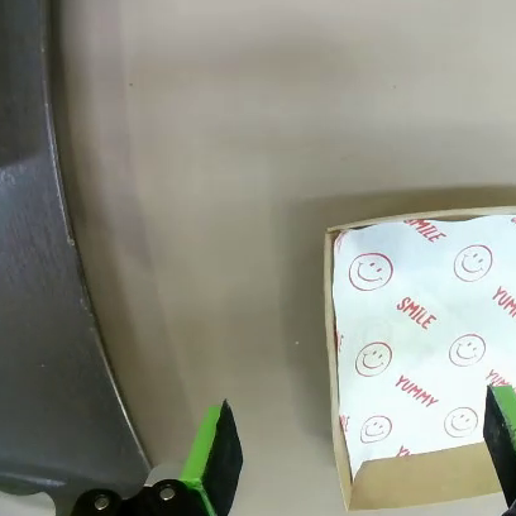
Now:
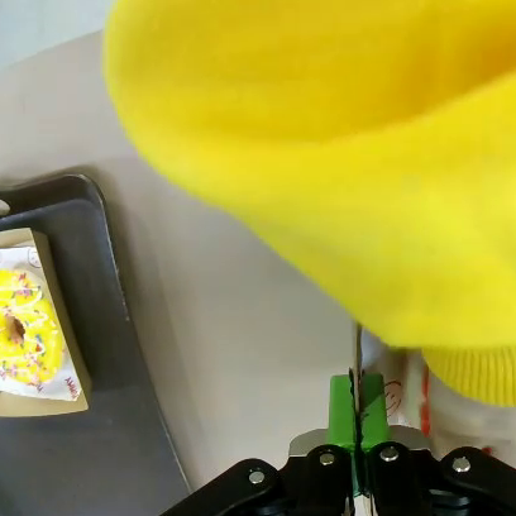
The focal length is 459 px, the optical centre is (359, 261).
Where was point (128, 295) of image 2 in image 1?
out of view
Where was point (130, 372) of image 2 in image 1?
[35, 125]
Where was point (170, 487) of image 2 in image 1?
[86, 370]
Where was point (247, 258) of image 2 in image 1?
out of view
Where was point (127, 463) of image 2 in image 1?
[18, 320]
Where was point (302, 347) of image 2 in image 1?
[368, 71]
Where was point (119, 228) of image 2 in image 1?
out of view
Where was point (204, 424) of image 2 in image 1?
[152, 235]
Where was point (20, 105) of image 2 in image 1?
out of view
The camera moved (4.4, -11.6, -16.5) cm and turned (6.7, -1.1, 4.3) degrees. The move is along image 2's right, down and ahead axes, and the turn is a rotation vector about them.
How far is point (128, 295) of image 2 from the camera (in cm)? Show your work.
In image 1: out of view, so can't triangulate
Estimated depth ≈ 31.6 cm
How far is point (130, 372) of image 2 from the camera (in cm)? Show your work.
In image 1: (35, 125)
Lens distortion: too large to triangulate
Estimated depth ≈ 32.6 cm
